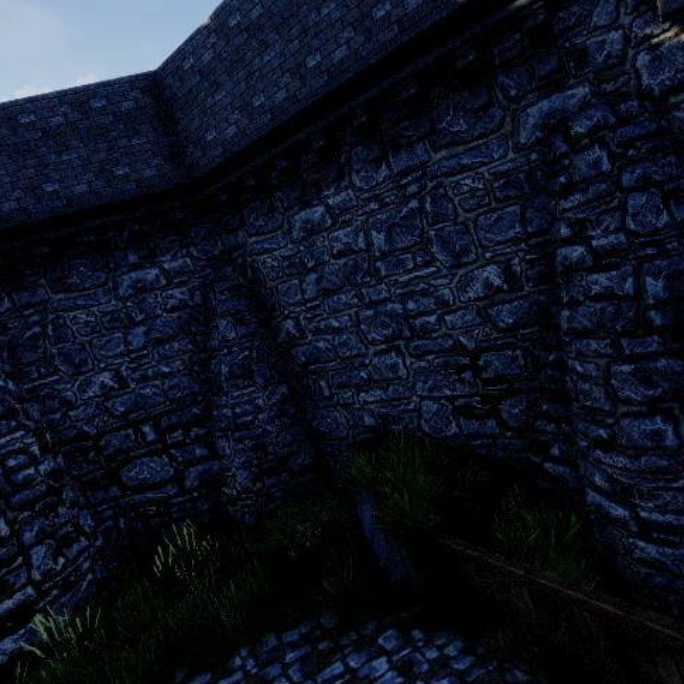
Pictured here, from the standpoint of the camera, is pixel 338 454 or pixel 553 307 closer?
pixel 553 307

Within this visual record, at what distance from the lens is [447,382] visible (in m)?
8.51

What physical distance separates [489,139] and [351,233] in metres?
3.09

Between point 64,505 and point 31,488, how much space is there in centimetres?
88

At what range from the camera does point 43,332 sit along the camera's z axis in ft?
36.3

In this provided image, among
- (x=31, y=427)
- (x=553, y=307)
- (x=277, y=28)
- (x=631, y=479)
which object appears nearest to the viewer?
(x=631, y=479)

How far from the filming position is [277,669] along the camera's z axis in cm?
616

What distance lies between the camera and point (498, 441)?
322 inches

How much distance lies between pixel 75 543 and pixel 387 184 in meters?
9.29

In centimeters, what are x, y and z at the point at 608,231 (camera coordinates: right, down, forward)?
(346, -144, 565)

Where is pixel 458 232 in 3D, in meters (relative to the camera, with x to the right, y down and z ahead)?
(2.02, -1.88, 7.62)

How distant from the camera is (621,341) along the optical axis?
5.51 m

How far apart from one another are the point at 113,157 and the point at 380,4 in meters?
6.79

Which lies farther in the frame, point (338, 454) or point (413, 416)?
point (338, 454)

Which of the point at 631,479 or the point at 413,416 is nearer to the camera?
the point at 631,479

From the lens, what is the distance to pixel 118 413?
11.4 metres

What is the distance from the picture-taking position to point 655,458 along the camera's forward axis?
17.2 feet

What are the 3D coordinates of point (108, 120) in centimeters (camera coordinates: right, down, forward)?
(-517, -494, 1038)

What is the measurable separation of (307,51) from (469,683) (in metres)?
9.55

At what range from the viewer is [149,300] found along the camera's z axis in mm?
11244

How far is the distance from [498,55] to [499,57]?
3 centimetres

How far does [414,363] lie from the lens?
29.0 feet

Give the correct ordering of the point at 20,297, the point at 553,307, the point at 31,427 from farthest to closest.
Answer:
the point at 20,297 > the point at 31,427 > the point at 553,307
